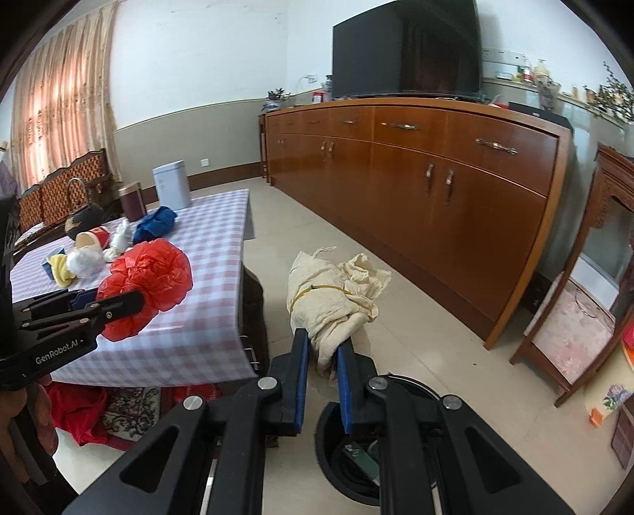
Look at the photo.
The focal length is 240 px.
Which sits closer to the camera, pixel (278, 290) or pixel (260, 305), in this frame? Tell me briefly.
Of pixel (278, 290) and pixel (260, 305), the camera is closer to pixel (260, 305).
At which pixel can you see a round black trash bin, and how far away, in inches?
(349, 448), 16.1 inches
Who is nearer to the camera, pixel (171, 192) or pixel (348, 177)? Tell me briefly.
In the comparison between pixel (171, 192) and pixel (348, 177), the closer to the camera is pixel (171, 192).
